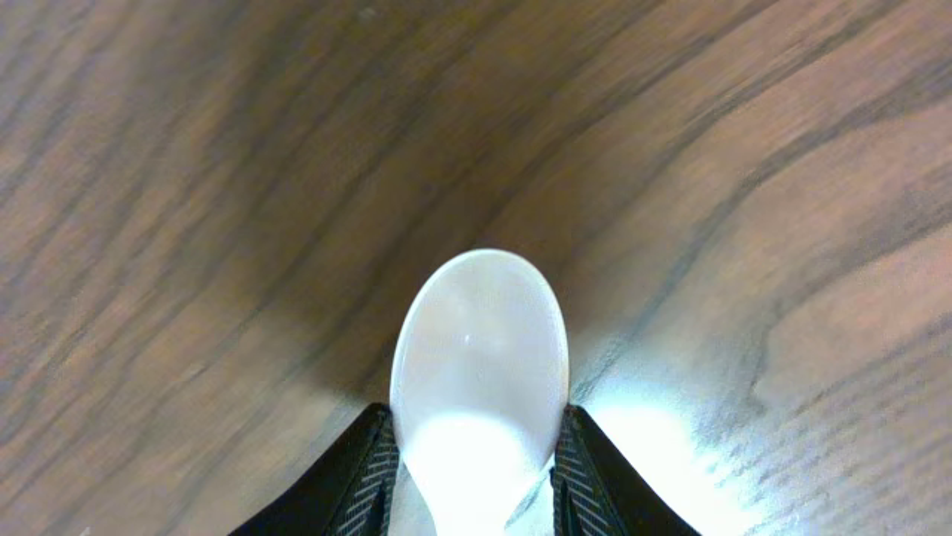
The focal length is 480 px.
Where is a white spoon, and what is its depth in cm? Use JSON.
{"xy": [481, 364], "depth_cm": 9.3}
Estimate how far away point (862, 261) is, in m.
0.088
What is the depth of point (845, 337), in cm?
9.2
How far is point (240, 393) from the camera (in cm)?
10.5
